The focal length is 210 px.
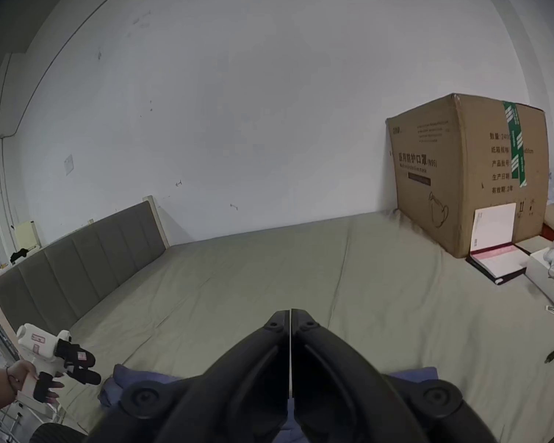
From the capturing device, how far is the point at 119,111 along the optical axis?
3.666 ft

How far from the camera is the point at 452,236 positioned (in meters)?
0.510

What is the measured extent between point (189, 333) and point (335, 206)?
3.063 feet

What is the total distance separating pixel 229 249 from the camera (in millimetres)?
1022

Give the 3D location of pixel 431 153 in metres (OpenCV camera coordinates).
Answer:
(0.535, -0.243, 0.569)

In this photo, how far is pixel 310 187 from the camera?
1.108 metres

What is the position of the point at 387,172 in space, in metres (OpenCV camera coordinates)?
(0.600, -0.273, 1.011)

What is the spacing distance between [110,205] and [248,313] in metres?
1.611

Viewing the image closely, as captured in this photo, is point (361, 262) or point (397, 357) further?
point (361, 262)

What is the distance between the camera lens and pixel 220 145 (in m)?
1.109

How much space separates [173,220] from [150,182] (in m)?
0.318

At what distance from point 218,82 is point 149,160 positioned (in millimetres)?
673

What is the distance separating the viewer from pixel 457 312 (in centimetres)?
31.1

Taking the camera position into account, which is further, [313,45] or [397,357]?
[313,45]

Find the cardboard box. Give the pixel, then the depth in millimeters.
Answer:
[465, 173], 410 millimeters

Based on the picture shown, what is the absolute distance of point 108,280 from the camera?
822mm

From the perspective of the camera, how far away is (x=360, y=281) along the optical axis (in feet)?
1.767

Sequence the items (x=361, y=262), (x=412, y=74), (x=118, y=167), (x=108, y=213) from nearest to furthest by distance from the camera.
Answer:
1. (x=361, y=262)
2. (x=412, y=74)
3. (x=118, y=167)
4. (x=108, y=213)
